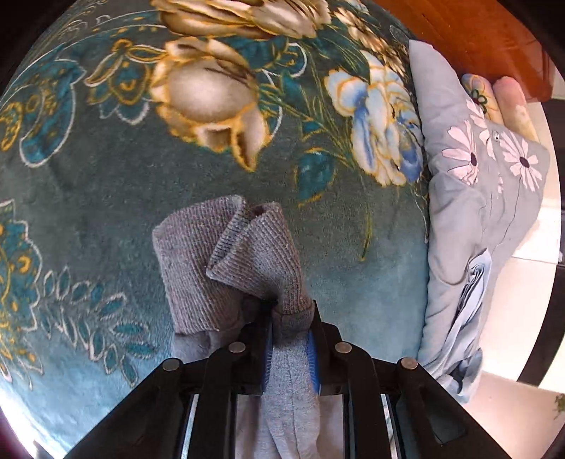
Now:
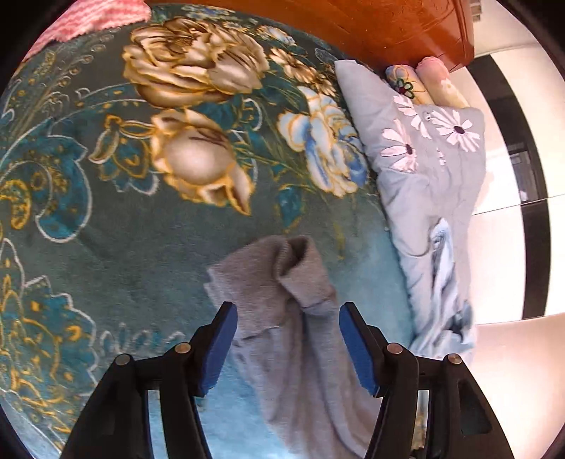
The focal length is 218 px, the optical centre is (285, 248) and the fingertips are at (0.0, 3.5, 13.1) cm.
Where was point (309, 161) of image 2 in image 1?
[354, 131]
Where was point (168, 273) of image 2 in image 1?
[126, 220]
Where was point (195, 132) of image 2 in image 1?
[213, 63]
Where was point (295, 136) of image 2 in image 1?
[344, 99]
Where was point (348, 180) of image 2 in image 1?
[397, 170]
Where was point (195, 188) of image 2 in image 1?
[190, 124]
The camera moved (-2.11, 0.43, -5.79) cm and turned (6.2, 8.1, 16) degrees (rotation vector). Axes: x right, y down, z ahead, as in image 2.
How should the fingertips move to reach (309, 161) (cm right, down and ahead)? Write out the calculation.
Same point in image 1: (354, 131)
Lens distortion: too large to triangulate
Estimated depth ≈ 27.1 cm
Right of the camera ≈ 3.1 cm
Down from the camera ≈ -11.5 cm
Offset = (right, down, depth) - fingertips = (3.1, -11.5, 27.1) - (0.0, 3.5, 13.1) = (3.1, -15.0, 14.0) cm
Would the fingertips close on that exact spot? no
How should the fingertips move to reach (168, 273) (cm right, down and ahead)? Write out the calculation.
Same point in image 1: (126, 220)
Lens distortion: too large to triangulate
Estimated depth ≈ 15.0 cm
Right of the camera ≈ -9.0 cm
Down from the camera ≈ 1.9 cm
Offset = (right, down, depth) - fingertips = (-9.0, 1.9, 15.0) - (0.0, 3.5, 13.1) = (-9.0, -1.6, 1.9) cm
Would the fingertips close on that exact spot? no
